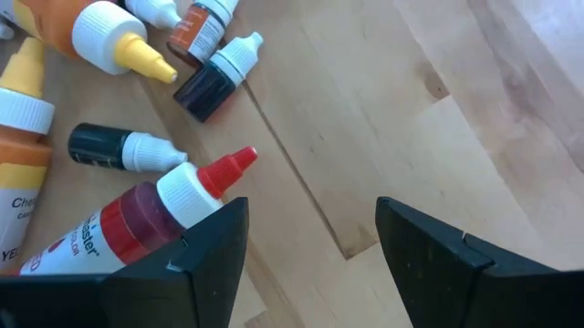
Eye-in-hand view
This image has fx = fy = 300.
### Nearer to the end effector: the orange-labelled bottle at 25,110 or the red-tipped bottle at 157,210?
The red-tipped bottle

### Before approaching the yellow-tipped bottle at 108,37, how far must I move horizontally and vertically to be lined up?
Left by 86 mm, then up by 62 mm

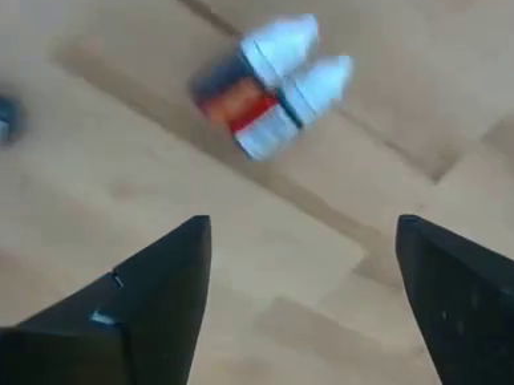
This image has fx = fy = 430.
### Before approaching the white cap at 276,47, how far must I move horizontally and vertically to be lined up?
Left by 10 mm, then up by 42 mm

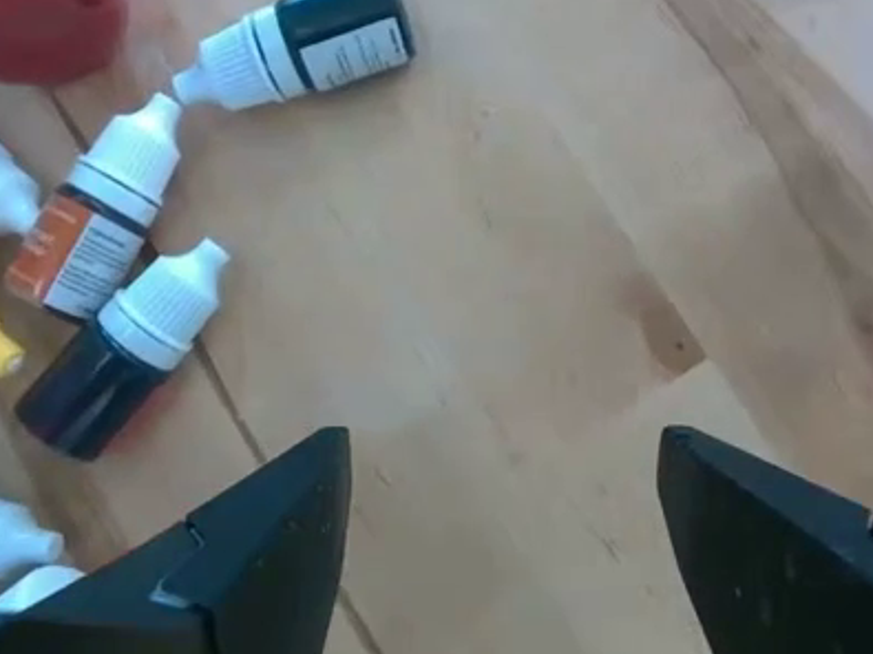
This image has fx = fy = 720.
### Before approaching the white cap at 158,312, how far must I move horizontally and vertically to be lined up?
Left by 67 mm, then up by 14 mm

